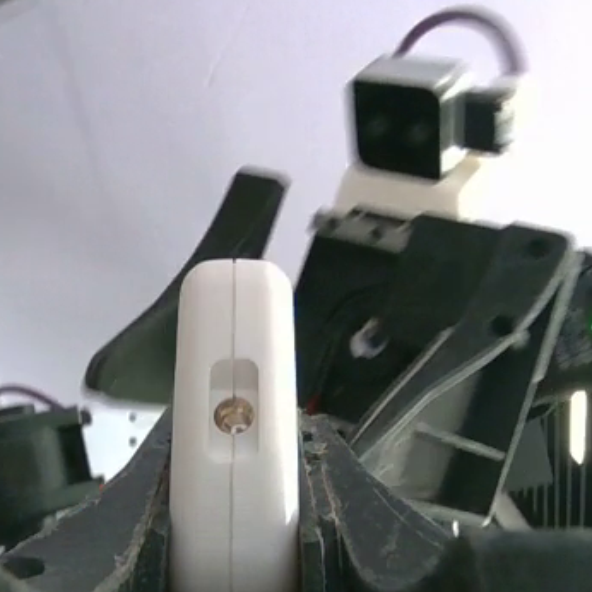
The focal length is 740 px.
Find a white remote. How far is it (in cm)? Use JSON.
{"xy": [235, 397], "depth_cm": 9.7}
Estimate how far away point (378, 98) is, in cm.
28.6
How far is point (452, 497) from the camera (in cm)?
24.1
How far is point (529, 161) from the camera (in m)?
0.789
